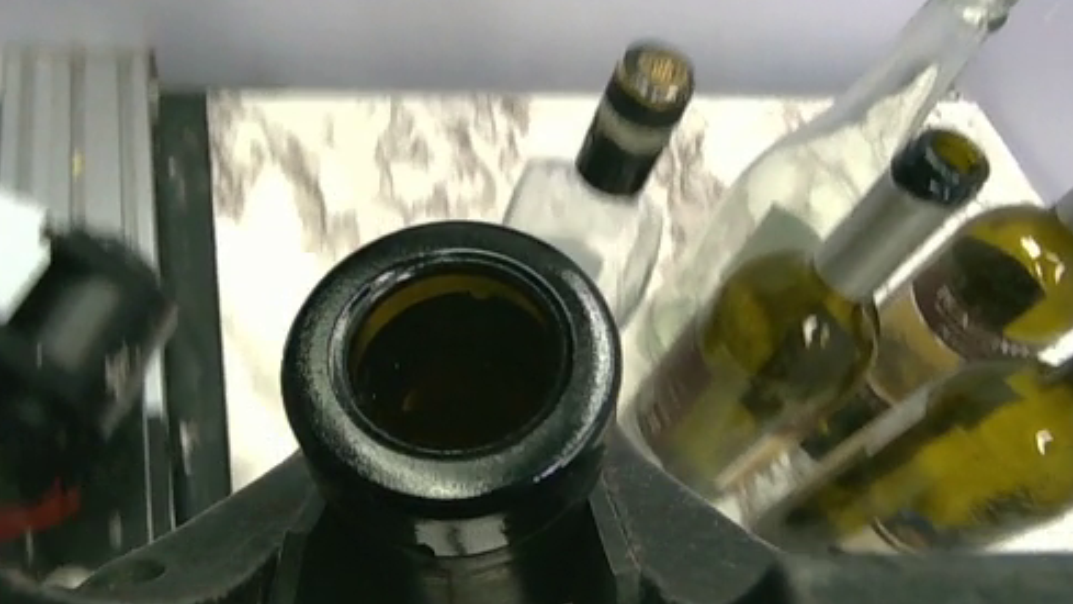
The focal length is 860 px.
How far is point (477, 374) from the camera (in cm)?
9.9
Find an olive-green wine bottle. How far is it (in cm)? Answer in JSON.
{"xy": [997, 446], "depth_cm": 34.6}
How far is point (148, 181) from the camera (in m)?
0.555
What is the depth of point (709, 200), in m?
0.667
